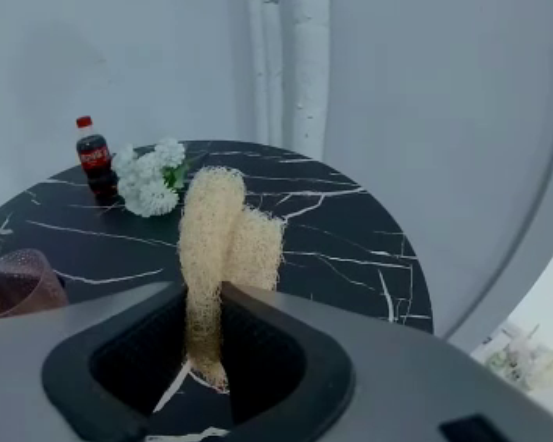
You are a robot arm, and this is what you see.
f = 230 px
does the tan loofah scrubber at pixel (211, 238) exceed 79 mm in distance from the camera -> yes
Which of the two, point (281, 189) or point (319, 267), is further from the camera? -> point (281, 189)
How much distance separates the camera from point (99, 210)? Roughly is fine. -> about 351 mm
